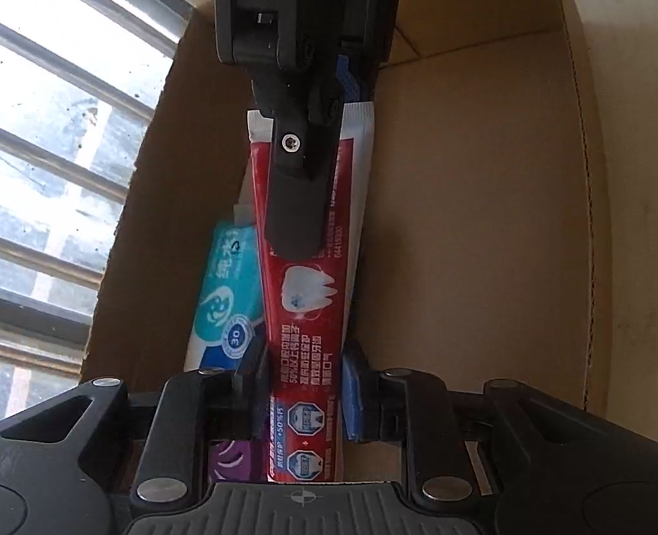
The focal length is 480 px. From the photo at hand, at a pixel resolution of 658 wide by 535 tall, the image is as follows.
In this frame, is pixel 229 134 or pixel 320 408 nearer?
pixel 320 408

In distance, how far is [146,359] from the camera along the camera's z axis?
0.236m

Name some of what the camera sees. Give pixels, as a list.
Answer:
- open cardboard box [465,199]

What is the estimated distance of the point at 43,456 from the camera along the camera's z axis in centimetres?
6.2

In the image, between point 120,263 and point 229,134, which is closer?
point 120,263

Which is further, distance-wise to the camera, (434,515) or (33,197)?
(33,197)

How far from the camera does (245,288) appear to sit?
0.246 m

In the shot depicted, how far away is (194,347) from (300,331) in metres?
0.148

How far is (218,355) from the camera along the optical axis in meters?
0.242

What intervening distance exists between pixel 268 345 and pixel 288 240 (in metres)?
0.031

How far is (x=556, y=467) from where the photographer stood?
6.5 centimetres

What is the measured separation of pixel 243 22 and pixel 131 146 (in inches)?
26.36

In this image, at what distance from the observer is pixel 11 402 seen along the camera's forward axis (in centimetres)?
48.8

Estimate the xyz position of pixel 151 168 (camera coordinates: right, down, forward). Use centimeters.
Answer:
(-9.8, -5.4, 24.9)

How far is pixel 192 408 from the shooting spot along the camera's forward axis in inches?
3.44

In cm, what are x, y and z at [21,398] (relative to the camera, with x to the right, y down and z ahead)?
(-38.1, 17.1, 49.7)

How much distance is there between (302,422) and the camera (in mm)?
135

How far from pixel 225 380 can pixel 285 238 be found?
0.037 m
